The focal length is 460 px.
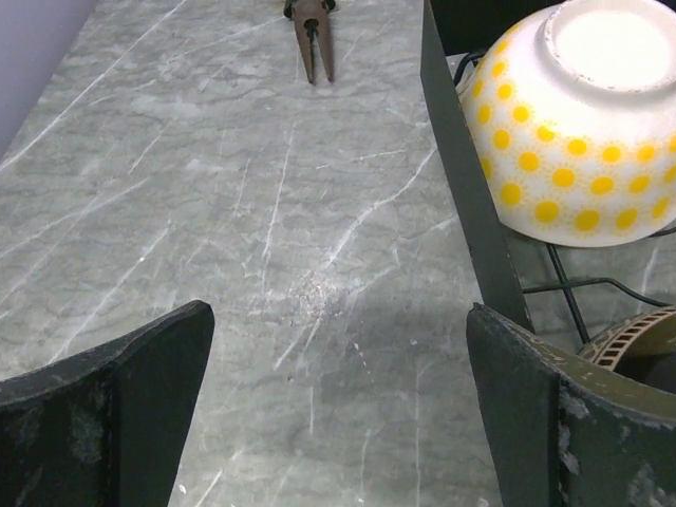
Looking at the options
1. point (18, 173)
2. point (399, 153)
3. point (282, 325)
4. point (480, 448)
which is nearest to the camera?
point (480, 448)

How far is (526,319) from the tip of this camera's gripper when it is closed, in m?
0.06

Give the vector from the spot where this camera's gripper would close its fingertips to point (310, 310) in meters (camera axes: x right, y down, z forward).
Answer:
(-0.014, 0.009, 0.075)

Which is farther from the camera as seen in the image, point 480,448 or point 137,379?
point 480,448

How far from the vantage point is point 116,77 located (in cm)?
31.8

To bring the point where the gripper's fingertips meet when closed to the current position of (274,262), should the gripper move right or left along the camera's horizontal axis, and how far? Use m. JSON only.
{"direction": "left", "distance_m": 0.033}

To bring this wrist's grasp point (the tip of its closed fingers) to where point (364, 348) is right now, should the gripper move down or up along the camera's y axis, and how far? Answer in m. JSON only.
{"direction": "down", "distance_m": 0.026}

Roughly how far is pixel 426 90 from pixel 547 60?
9.6cm

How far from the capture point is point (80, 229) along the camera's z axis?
26.5 centimetres

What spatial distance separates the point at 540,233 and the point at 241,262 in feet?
0.48

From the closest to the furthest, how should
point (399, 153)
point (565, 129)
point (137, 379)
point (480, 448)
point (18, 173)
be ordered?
point (137, 379)
point (565, 129)
point (480, 448)
point (399, 153)
point (18, 173)

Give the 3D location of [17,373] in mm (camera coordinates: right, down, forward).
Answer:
(-160, 60, 232)

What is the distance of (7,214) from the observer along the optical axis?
27.8cm

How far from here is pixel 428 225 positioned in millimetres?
235

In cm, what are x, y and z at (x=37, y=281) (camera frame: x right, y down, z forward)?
(-16.4, 1.5, 25.5)

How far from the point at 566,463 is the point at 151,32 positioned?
0.37 meters

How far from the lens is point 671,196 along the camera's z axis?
18.0cm

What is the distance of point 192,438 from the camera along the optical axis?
0.675 ft

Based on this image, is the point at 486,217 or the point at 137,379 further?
the point at 486,217

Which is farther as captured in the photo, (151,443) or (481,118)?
(481,118)

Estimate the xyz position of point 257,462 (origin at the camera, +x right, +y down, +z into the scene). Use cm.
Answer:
(-3.5, 9.0, 19.7)

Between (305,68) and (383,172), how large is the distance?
0.305 feet

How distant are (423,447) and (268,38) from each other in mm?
273

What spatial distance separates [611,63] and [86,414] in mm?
195

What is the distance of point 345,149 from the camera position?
10.36 inches

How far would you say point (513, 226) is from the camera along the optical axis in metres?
0.20

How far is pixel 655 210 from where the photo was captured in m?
0.18
